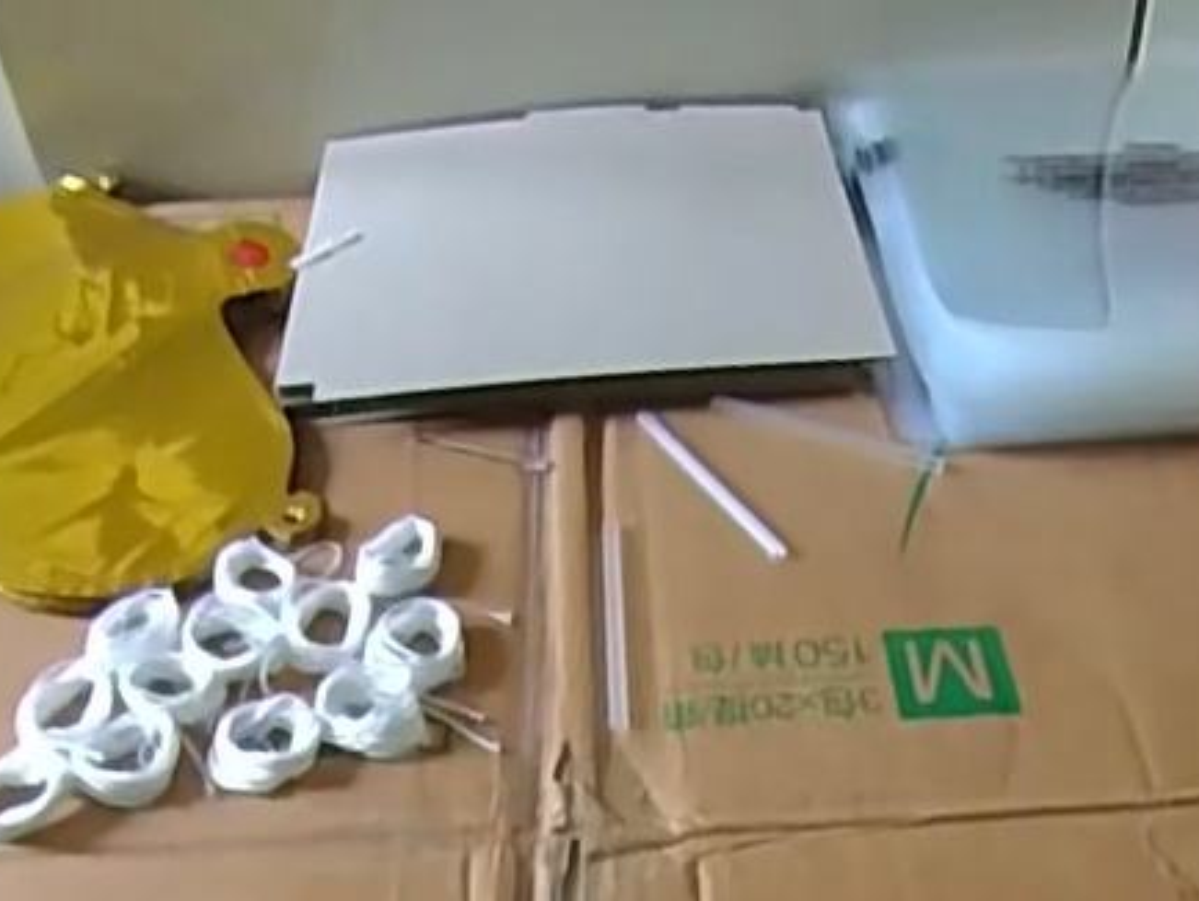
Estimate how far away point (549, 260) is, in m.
0.61
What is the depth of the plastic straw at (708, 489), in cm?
51.8
